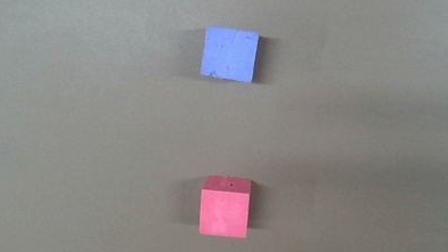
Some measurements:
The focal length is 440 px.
breadth of the red-pink cube located at (224,209): 6.4 centimeters
direct distance the red-pink cube located at (224,209)–the purple-blue cube located at (230,55): 18.9 centimeters
